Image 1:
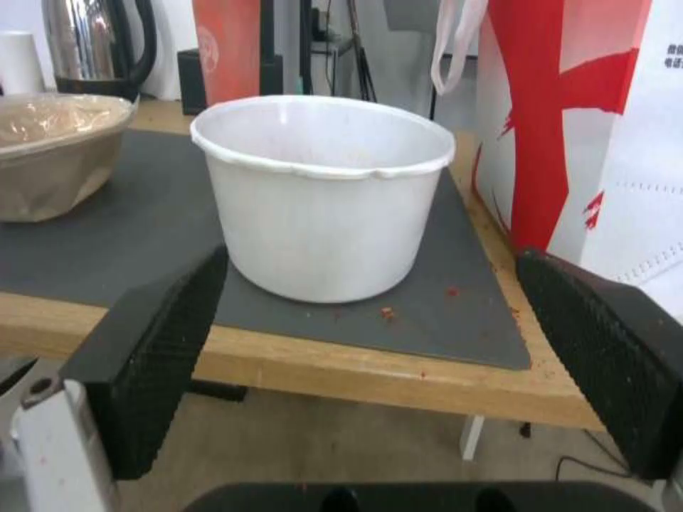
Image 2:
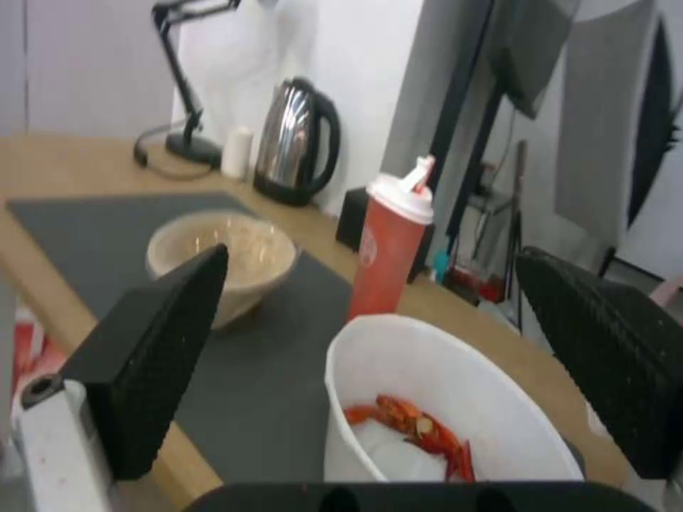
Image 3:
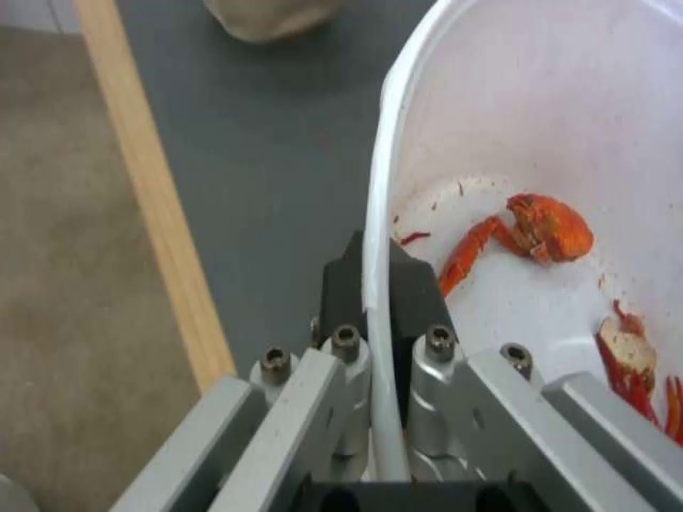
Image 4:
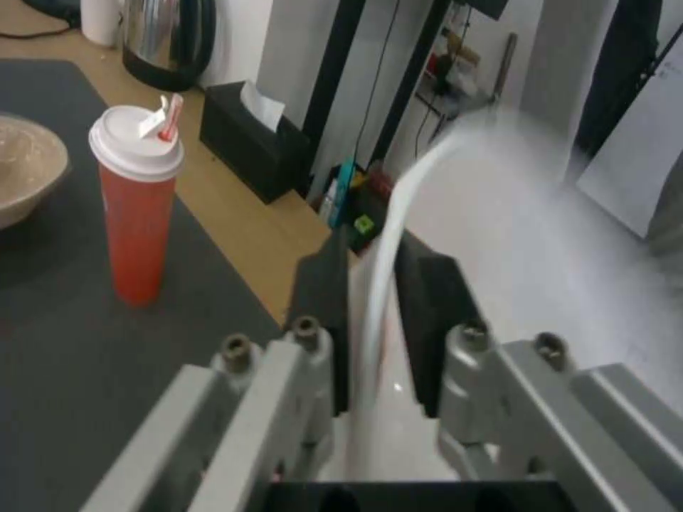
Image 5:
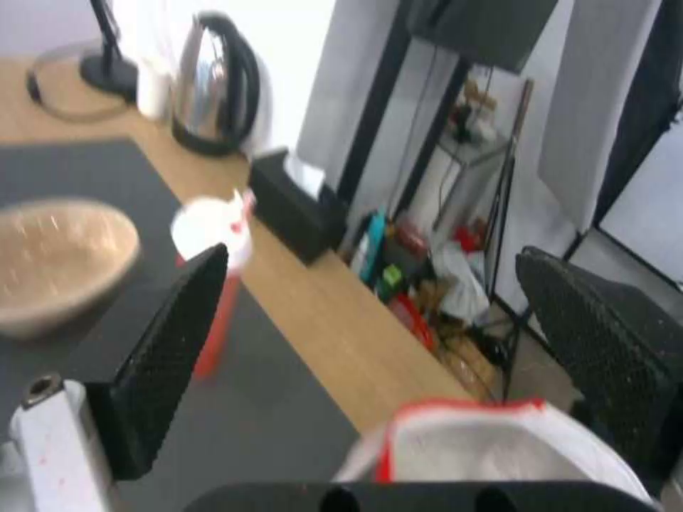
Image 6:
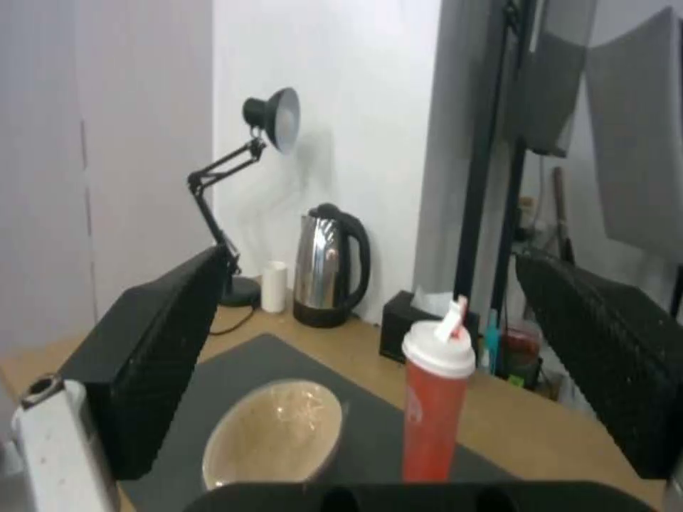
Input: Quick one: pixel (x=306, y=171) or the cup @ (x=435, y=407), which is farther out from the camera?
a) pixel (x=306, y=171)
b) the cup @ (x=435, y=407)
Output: a
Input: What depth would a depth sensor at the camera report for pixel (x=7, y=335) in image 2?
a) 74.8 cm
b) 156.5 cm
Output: a
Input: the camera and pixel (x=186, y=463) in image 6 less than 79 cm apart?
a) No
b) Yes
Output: b
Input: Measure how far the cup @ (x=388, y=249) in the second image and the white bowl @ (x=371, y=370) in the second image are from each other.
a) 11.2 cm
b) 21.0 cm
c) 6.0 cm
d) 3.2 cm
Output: a
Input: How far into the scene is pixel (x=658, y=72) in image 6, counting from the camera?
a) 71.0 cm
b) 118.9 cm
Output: b
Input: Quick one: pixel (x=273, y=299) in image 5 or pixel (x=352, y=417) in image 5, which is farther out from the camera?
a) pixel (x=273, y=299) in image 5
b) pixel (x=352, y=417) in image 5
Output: a
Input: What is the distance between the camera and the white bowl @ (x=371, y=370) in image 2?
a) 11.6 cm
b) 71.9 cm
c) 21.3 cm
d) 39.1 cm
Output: d
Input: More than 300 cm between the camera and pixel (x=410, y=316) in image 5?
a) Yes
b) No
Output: b
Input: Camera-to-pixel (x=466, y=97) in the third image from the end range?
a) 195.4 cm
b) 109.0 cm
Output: a
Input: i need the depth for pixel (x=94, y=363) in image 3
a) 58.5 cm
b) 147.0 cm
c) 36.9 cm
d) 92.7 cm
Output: d
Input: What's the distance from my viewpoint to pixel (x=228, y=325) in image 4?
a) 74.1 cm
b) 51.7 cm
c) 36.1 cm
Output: b
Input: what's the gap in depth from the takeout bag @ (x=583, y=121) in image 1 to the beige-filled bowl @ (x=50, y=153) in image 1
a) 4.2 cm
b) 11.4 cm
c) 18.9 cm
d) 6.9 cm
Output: d
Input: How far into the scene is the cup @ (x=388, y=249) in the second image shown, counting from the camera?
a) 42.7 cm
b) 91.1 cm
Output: a
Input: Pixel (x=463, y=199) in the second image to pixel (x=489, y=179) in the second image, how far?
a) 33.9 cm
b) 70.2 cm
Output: b
